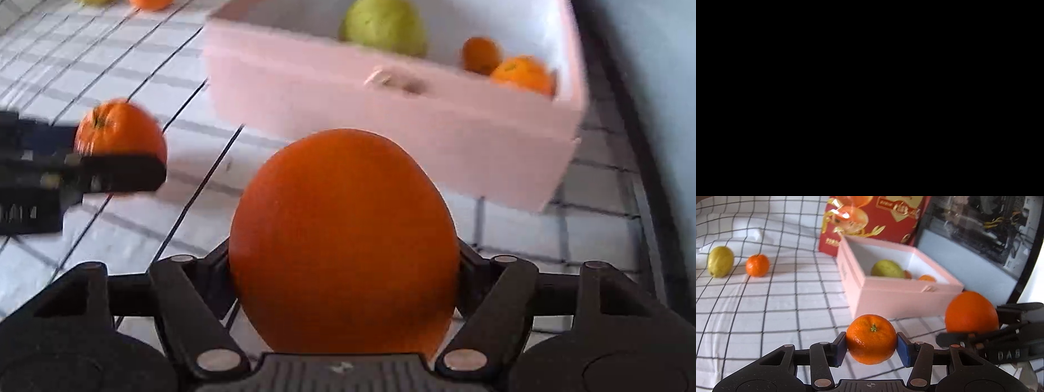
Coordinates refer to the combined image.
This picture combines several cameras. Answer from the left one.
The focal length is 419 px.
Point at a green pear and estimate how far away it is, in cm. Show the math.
Location: (383, 23)
Edge pixels: (346, 13), (425, 30)
Span in pixels = √((425 − 346)² + (30 − 13)²) = 81 px
Actual span ≈ 5.0 cm
Depth = focal length × actual span ÷ span in pixels = 419 × 5.0 ÷ 81 = 25.9 cm
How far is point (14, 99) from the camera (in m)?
0.270
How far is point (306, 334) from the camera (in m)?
0.091
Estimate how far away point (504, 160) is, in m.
0.190
